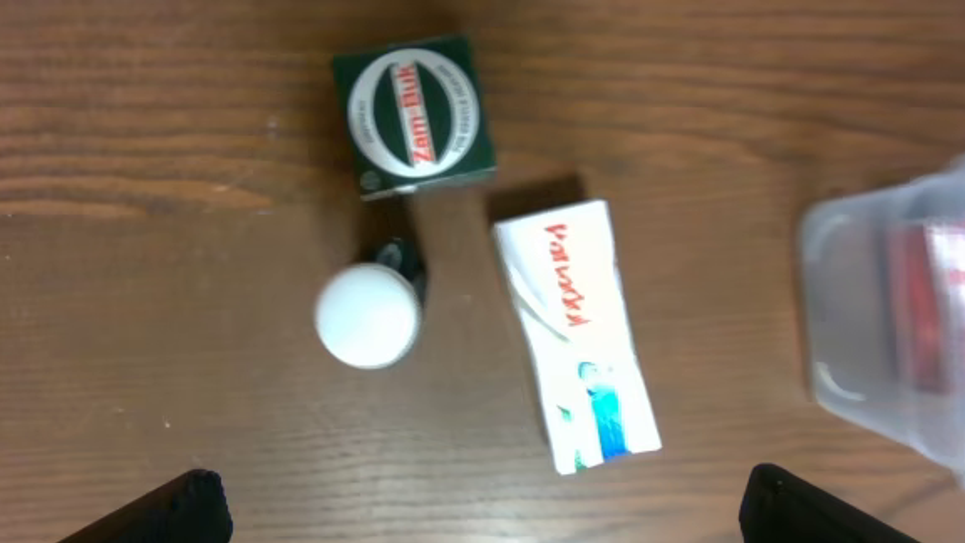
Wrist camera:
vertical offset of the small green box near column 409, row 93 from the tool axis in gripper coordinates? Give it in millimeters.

up 50 millimeters

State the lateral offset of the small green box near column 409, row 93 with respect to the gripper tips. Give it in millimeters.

left 27 millimeters

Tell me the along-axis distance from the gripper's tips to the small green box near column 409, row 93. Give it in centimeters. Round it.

18 centimeters

